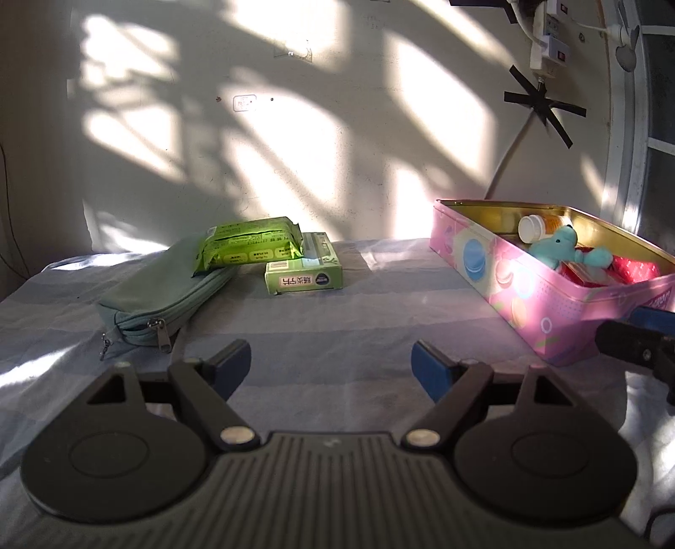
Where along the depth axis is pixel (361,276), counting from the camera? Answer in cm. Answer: roughly 36.6 cm
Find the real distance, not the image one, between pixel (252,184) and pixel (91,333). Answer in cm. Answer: roughly 30.6 cm
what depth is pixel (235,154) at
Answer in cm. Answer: roughly 42.5 cm
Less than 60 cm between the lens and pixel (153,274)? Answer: yes
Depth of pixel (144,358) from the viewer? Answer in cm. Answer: roughly 22.5 cm
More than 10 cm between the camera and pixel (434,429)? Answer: no
